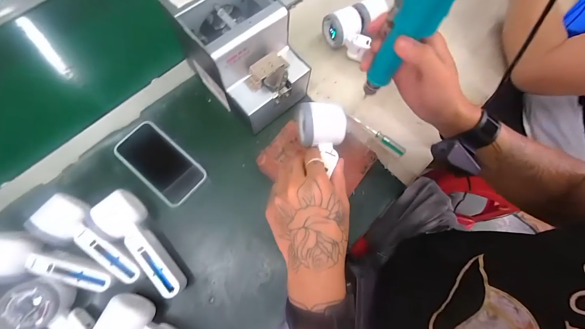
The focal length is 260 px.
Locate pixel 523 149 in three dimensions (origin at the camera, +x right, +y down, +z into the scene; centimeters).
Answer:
(30.4, -1.9, 33.9)

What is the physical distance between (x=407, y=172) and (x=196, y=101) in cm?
38.5

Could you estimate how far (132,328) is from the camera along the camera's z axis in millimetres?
310

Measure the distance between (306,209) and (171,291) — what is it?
22.1cm

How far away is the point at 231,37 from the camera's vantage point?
32.3 centimetres

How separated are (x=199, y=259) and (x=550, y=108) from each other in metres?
0.766

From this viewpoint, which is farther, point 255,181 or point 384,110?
point 384,110

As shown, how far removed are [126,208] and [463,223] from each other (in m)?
1.068

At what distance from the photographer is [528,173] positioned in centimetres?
34.2

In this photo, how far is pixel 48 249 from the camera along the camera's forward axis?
0.348 metres

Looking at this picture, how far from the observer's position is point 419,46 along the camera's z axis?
0.263m

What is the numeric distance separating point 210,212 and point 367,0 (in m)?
0.455

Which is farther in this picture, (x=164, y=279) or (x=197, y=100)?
(x=197, y=100)

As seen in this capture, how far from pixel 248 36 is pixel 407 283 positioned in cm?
52.2

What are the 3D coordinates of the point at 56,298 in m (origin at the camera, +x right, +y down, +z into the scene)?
(-0.293, 0.166, 0.319)

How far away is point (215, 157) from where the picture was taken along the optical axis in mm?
417

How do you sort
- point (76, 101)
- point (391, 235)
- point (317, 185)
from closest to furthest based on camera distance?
point (317, 185), point (391, 235), point (76, 101)

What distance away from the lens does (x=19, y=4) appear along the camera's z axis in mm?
519

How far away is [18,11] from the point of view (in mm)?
525

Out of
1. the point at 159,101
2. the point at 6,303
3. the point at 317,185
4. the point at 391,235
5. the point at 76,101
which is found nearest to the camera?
the point at 317,185

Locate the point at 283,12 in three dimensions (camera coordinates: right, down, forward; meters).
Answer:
(-0.012, -0.201, 0.340)

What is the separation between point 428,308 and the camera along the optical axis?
46.1cm

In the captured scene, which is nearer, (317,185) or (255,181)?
(317,185)
